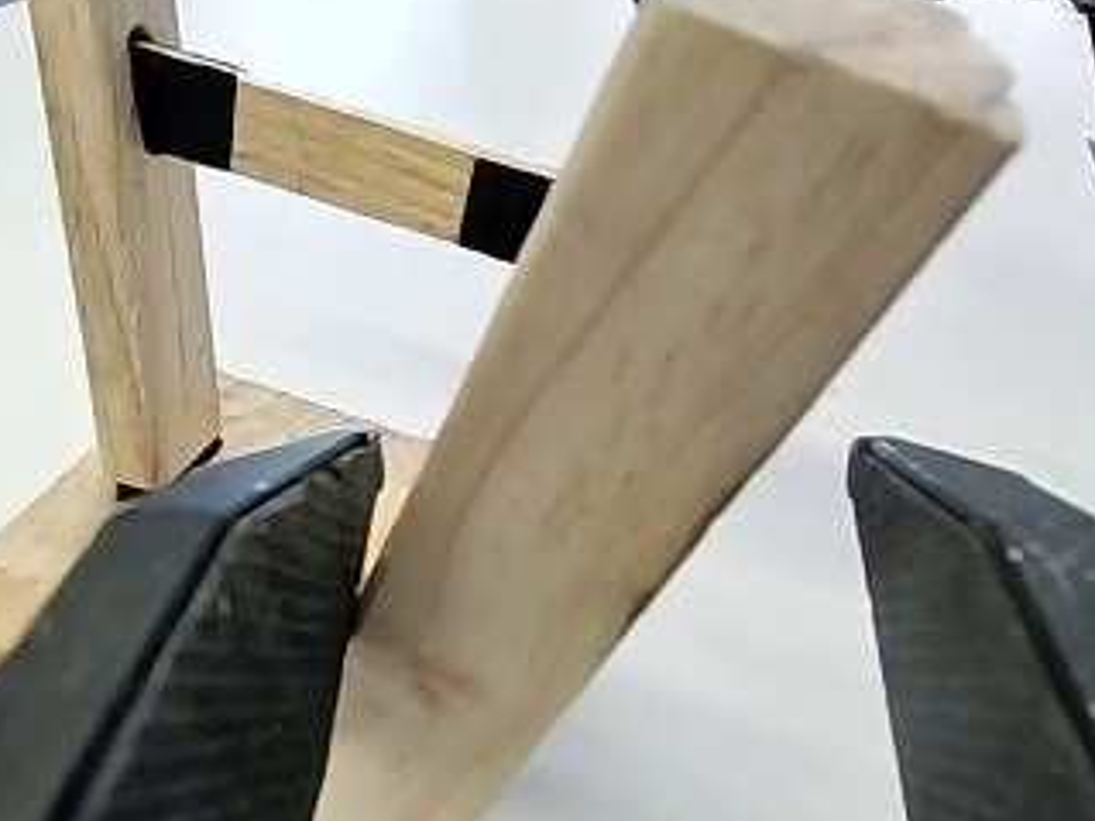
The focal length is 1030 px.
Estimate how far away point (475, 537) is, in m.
0.090
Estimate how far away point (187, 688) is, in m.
0.062
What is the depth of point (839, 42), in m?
0.068
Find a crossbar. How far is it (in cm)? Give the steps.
Location: (351, 163)
Endpoints: (309, 198), (340, 110)
Size in pixels = √((340 - 309)² + (198 - 110)²) = 93 px
Physical size ≈ 2.0 cm
Distance from the camera = focal length × physical size / size in pixels = 1030 × 2.0 / 93 = 22.2 cm
